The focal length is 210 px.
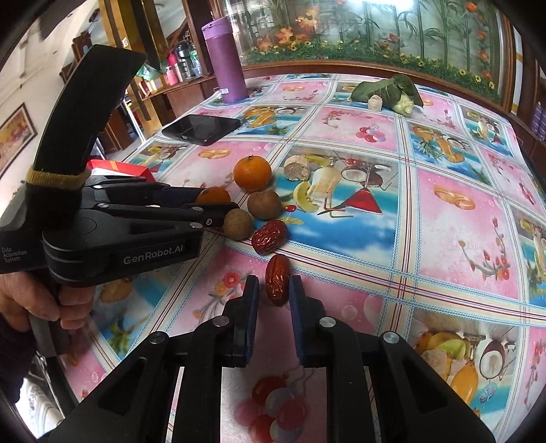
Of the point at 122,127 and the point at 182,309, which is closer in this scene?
the point at 182,309

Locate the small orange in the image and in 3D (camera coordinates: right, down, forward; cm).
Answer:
[213, 196], at (-4.8, -2.6, 16.7)

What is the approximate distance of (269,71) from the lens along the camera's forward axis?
1.037 metres

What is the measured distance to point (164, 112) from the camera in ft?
5.605

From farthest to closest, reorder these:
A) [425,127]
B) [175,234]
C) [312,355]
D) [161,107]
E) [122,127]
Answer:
[122,127]
[161,107]
[425,127]
[175,234]
[312,355]

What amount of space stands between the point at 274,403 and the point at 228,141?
0.296 meters

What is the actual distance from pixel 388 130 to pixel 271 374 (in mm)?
308

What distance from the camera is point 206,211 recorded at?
0.144 m

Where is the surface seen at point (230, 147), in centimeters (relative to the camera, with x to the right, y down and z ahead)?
(-5.5, -10.8, 26.3)

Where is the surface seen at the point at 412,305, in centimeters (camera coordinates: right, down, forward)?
(8.9, 4.9, 10.5)

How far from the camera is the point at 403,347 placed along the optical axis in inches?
2.18

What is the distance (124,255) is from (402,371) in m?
0.110

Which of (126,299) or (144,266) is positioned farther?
(126,299)

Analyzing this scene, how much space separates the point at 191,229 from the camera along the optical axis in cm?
10.0

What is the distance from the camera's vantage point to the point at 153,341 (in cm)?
6.0

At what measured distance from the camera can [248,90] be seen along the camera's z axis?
0.465 metres

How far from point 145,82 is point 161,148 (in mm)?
1827

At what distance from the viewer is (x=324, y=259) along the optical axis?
138 mm
